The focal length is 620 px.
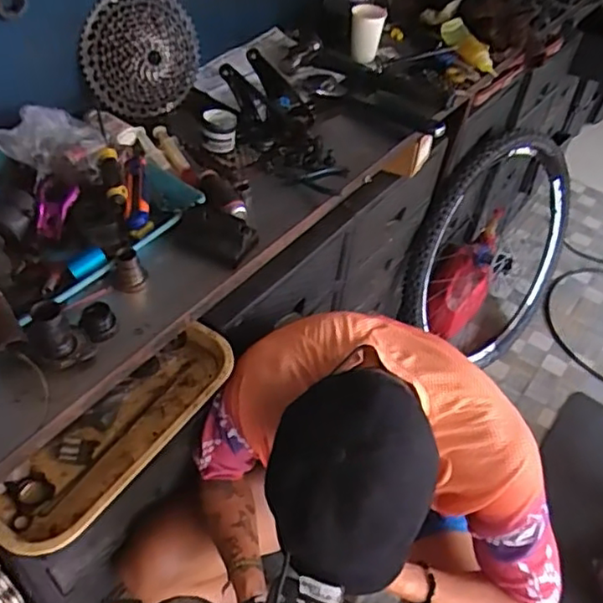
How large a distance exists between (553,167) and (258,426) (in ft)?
3.61

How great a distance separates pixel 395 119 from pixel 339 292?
1.088 feet

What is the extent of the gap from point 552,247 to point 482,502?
115.8 centimetres

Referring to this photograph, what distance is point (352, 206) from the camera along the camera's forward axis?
104.9cm

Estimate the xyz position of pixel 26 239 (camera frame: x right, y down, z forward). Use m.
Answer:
(-0.340, -0.076, 0.765)

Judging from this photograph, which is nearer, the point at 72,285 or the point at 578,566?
the point at 72,285

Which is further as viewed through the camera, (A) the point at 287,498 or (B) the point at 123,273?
(B) the point at 123,273

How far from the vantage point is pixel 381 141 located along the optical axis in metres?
1.02

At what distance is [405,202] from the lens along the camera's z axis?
4.084 feet

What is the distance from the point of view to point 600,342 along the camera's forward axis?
1.86 meters

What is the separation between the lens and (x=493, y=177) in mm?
1716

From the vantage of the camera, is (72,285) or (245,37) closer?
(72,285)

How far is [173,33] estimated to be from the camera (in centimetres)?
92.7

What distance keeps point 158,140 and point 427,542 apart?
769 millimetres

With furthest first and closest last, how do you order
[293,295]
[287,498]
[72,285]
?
[293,295] → [72,285] → [287,498]

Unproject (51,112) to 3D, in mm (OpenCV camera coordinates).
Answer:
(-341, -258, 846)

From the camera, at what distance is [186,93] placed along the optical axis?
1.01 meters

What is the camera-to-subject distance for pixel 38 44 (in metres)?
0.82

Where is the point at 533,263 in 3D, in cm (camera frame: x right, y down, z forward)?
(71.6, -11.8, 191.6)

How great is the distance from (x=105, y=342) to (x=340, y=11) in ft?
2.92

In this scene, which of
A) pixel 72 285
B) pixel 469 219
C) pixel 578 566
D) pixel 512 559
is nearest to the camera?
pixel 72 285

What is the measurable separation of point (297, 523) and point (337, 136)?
65.2 centimetres

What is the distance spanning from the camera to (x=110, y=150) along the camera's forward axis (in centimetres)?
83.6
